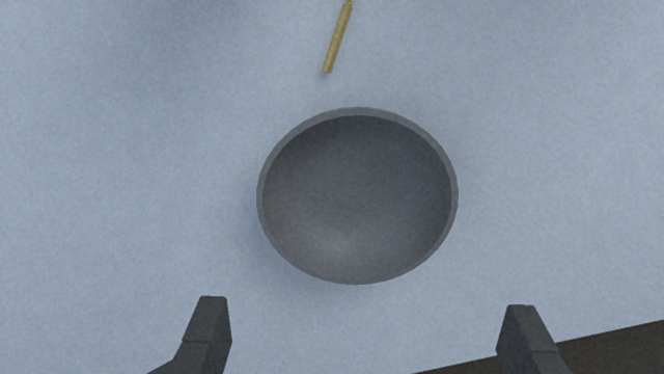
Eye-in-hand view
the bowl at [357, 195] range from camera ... 220 millimeters
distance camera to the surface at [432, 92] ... 198 millimeters
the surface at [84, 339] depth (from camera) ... 278 millimeters
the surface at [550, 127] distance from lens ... 205 millimeters
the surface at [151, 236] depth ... 239 millimeters
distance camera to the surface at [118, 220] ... 235 millimeters
